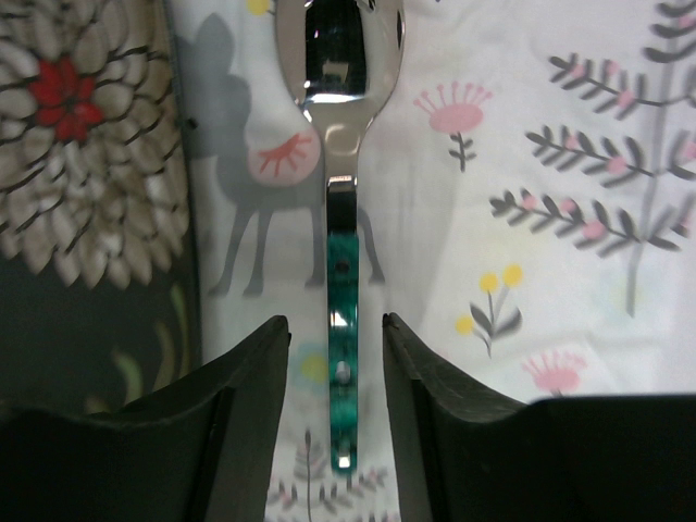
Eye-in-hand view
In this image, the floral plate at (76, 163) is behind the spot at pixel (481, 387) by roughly 8.0 centimeters.
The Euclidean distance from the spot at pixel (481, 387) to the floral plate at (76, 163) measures 16.3 centimeters.
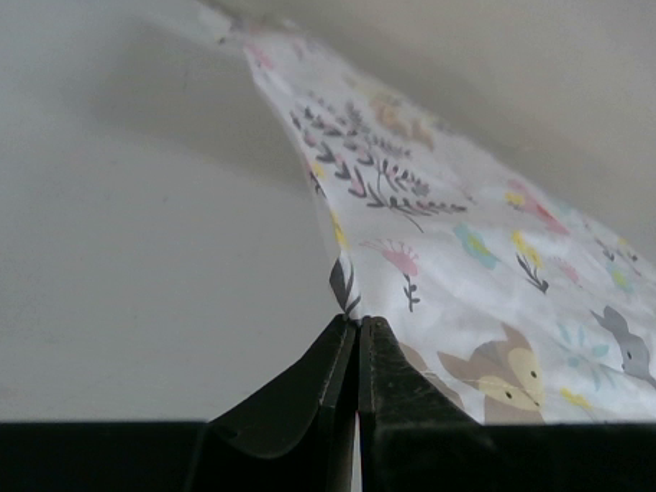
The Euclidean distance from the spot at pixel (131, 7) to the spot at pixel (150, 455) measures 42.7 centimeters.
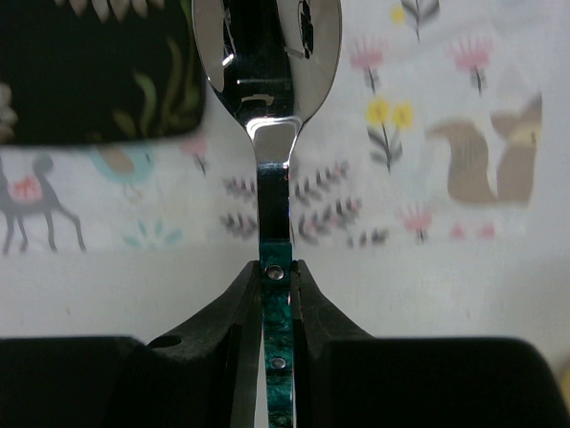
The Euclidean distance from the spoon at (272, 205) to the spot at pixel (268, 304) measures 3.3 centimeters.
